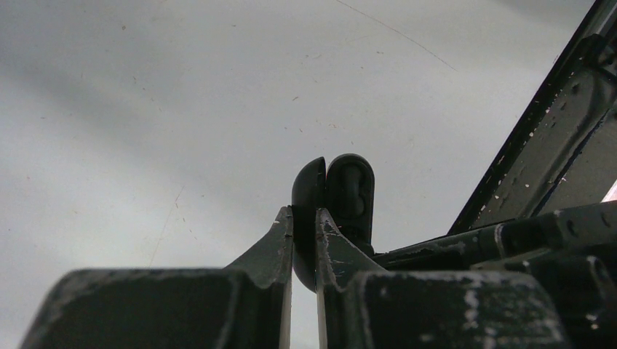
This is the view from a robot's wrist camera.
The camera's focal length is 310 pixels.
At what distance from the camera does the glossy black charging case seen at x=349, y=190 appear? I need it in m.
0.149 m.
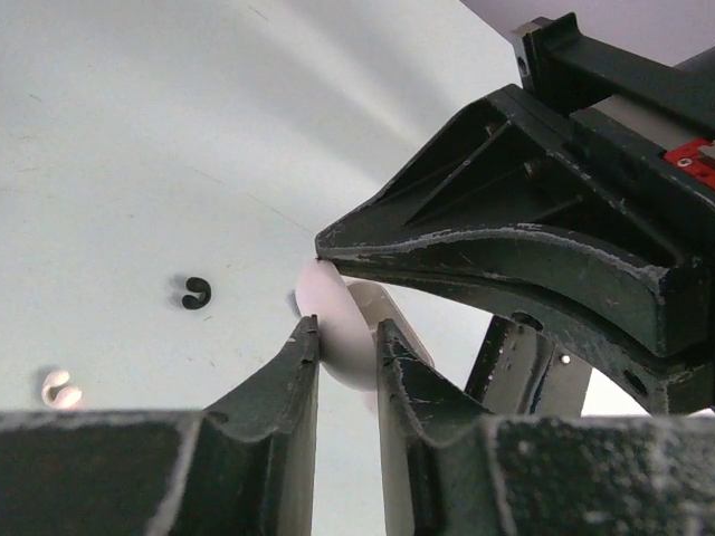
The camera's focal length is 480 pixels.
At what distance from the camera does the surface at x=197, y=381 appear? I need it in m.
0.382 m.
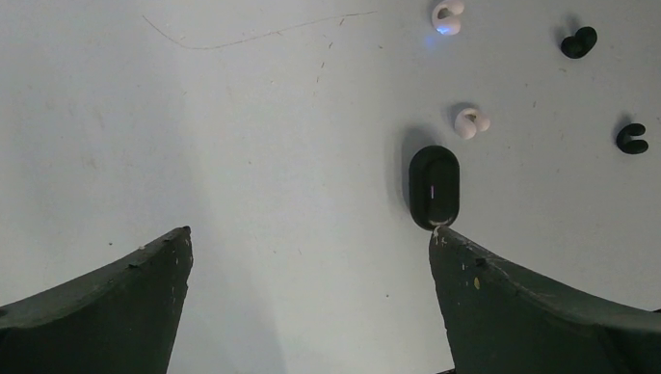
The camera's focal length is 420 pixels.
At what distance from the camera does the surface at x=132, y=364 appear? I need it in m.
0.100 m.
